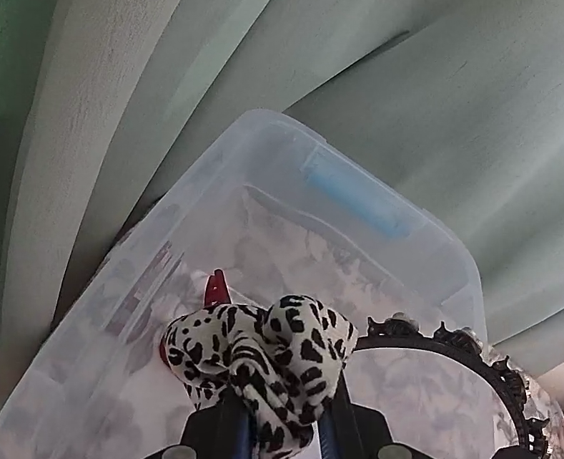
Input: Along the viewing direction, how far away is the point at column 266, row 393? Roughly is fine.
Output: 0.10 meters
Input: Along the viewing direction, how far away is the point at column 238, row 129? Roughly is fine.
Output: 0.27 meters
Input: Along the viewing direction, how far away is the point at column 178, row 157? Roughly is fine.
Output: 0.39 meters
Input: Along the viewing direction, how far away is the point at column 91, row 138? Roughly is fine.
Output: 0.19 meters
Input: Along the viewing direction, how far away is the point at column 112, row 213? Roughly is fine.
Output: 0.36 meters
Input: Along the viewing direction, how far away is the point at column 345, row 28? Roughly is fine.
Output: 0.33 meters
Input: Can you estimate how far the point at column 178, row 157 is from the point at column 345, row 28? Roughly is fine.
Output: 0.18 meters
